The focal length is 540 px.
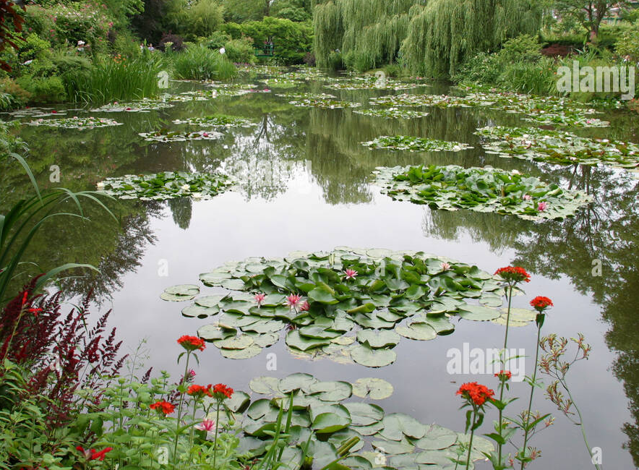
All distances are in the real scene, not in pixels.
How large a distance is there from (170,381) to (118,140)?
19.9 ft

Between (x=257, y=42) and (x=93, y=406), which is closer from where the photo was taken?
(x=93, y=406)

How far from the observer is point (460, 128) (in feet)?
31.4

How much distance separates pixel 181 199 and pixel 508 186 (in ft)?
10.1

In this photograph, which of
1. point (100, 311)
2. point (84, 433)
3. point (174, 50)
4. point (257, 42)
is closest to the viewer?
point (84, 433)

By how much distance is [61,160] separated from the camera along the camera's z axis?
613cm

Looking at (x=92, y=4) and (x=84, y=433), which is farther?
(x=92, y=4)

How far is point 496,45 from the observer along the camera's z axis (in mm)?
16844

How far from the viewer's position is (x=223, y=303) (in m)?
3.00

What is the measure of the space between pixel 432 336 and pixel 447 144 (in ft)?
17.7

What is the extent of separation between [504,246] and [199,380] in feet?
8.61

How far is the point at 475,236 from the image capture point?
169 inches

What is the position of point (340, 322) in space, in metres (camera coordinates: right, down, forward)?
(0.10, 0.45, 2.83)

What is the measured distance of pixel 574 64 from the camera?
1398 centimetres

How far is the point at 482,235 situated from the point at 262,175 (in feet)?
9.05

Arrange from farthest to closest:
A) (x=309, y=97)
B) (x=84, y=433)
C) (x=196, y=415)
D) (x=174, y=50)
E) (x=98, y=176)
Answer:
(x=174, y=50) → (x=309, y=97) → (x=98, y=176) → (x=196, y=415) → (x=84, y=433)

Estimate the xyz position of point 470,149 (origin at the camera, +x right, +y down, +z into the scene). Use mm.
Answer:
(2060, -1190, 7672)

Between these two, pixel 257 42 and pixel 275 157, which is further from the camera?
pixel 257 42

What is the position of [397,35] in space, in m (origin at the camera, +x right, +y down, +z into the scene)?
(2.69, -6.97, 19.03)

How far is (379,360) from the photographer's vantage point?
98.9 inches

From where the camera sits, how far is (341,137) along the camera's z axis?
8.75 meters

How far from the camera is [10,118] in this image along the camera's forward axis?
8.73m

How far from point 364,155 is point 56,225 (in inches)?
167
